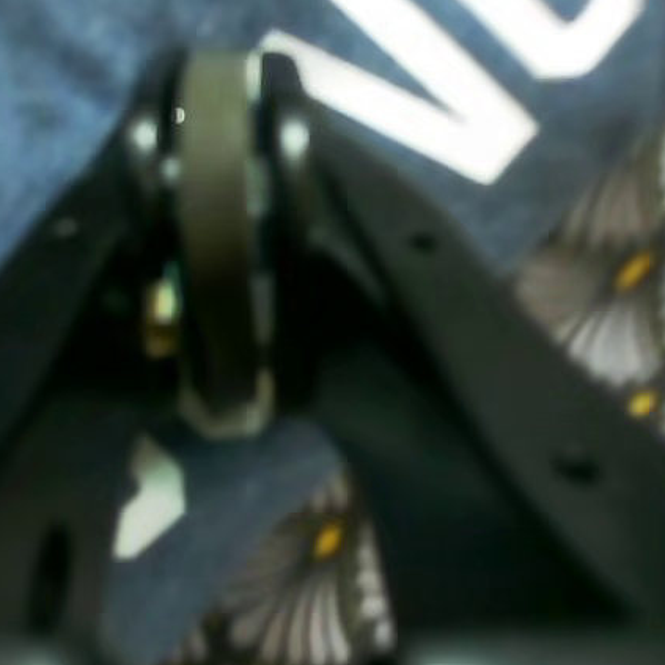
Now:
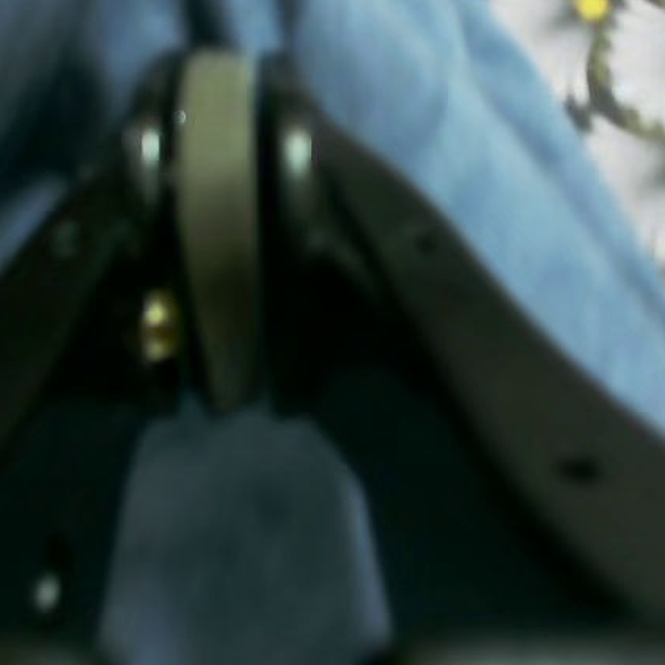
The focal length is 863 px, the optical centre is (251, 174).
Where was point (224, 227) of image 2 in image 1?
moved
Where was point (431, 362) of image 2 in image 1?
on the gripper
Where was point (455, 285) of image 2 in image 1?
on the gripper
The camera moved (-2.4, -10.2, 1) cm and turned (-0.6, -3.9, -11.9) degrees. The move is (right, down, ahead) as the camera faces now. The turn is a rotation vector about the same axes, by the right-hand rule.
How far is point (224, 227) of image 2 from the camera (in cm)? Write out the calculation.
Same point in image 1: it moved, so can't triangulate
Depth by eye ~ 9.5 cm
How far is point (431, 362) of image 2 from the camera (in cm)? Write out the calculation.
Same point in image 1: it moves with the camera, so can't triangulate
Depth by eye ~ 6.8 cm
